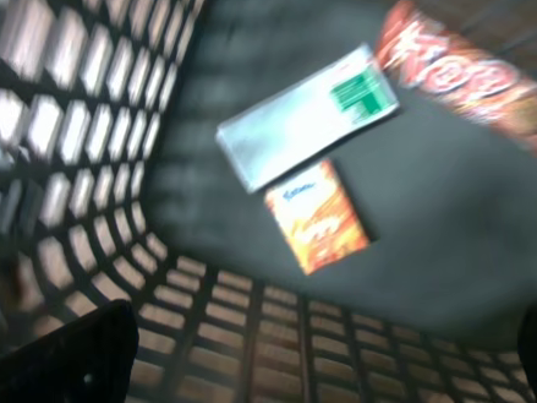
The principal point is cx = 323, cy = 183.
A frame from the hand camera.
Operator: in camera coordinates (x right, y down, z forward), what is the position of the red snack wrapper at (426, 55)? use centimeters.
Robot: (7.6, -9.6, 29.8)
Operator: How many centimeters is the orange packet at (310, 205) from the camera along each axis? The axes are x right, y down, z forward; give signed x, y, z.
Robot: (-1.2, 1.6, 30.1)
